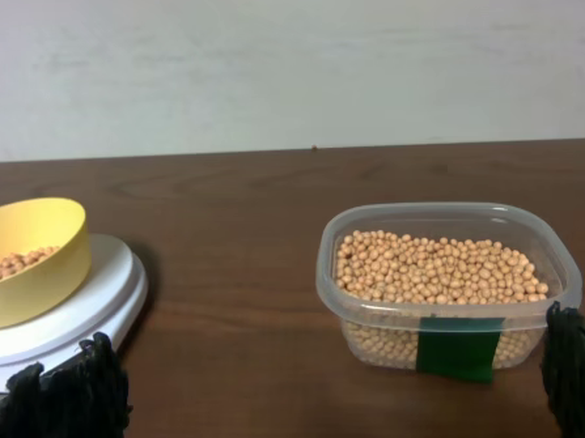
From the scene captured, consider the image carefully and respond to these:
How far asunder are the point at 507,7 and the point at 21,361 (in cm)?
59.6

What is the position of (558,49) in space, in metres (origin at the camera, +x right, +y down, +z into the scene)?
(0.332, -0.213, 0.505)

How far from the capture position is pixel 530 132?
565 mm

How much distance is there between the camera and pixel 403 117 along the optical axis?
577 mm

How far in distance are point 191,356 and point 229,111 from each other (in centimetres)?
38.2

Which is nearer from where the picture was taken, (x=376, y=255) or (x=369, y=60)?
(x=376, y=255)

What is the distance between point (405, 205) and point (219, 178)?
31.0 centimetres

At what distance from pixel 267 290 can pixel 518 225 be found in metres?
0.21

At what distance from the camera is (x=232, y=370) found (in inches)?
11.98

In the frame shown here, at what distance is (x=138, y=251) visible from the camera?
1.451ft

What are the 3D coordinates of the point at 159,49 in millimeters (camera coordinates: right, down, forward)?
(-177, -227, 573)

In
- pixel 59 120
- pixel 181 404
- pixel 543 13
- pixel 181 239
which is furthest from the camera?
pixel 59 120

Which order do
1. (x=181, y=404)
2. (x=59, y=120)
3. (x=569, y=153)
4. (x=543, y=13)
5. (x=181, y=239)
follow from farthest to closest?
(x=59, y=120)
(x=569, y=153)
(x=543, y=13)
(x=181, y=239)
(x=181, y=404)

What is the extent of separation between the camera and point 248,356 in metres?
0.31

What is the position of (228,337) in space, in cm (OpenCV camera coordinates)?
(-4.9, 9.1, 33.0)

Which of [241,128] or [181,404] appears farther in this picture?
[241,128]

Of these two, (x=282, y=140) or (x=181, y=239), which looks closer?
(x=181, y=239)

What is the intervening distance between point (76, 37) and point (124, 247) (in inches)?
14.20

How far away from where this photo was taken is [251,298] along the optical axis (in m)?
0.36

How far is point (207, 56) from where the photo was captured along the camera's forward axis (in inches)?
22.40

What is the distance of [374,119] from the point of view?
0.58 meters

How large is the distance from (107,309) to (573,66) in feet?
1.94

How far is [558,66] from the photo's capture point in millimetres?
516
